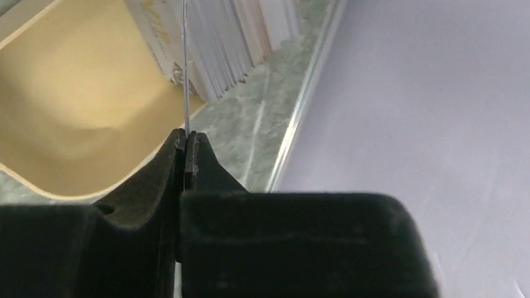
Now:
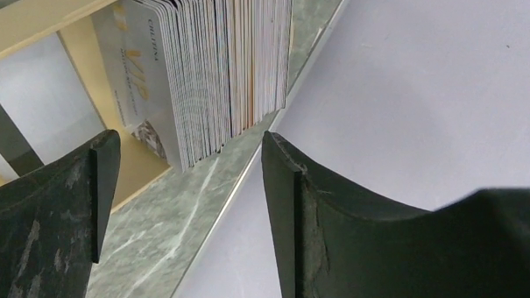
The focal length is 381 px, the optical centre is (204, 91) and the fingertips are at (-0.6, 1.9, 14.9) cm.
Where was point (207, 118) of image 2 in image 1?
[223, 49]
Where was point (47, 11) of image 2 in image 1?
out of view
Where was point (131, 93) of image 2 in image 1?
[159, 41]
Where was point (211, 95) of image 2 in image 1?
[221, 27]
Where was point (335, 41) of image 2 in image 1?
out of view
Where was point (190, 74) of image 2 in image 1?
[195, 9]
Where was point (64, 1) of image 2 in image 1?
out of view
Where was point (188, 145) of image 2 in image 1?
[211, 75]
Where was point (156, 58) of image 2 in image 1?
[163, 1]
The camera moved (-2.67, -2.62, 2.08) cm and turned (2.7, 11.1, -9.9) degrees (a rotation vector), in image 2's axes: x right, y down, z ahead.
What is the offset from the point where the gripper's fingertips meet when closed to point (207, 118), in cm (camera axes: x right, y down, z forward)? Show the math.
In image 1: (223, 49)
Lens distortion: small
With the camera's turn undone = (223, 49) rotated by (-2.7, -11.1, 9.9) degrees = (155, 64)
Disparity in y = 64 - 118 = -54 px
Pixels from centre = 64 - 91 = -27 px
Depth = (focal length × move down - pixels from centre × move ahead) / disparity = (381 × (-2.62) - (-27) × 2.08) / (-54) = (-998.22 - (-56.16)) / (-54) = -942.06 / (-54) = 17.4 cm
Right of the camera = (x - centre x) × depth / focal length = (207 - 204) × 17.4 / 381 = 0.1 cm
Down from the camera = (y - centre y) × depth / focal length = (118 - 91) × 17.4 / 381 = 1.2 cm
Offset = (right, down, depth) - fingertips = (0.1, 1.2, 17.4) - (-0.6, 1.9, 14.9) = (0.7, -0.7, 2.5) cm
Between the fingers? no
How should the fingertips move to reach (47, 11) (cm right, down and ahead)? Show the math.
In image 1: out of view, so can't triangulate
Depth ≈ 13.6 cm
Right of the camera = (x - centre x) × depth / focal length = (47 - 204) × 13.6 / 381 = -5.6 cm
Down from the camera = (y - centre y) × depth / focal length = (11 - 91) × 13.6 / 381 = -2.9 cm
Offset = (right, down, depth) - fingertips = (-5.6, -2.9, 13.6) - (-0.6, 1.9, 14.9) = (-5.0, -4.8, -1.3) cm
Between the fingers? no
